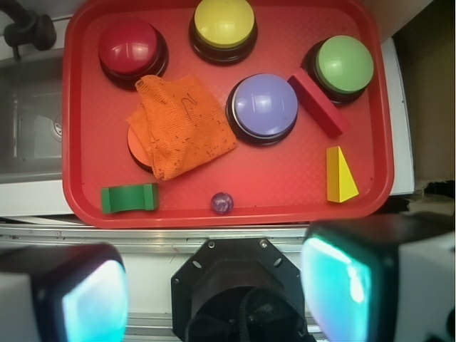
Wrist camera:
Input: How wide must the gripper open to fit around the orange cloth at pixel (182, 125)? (Unit: cm)
Output: 10.1 centimetres.
Input: Let me know the depth of the orange cloth at pixel (182, 125). (Unit: cm)
Output: 24.0 centimetres.
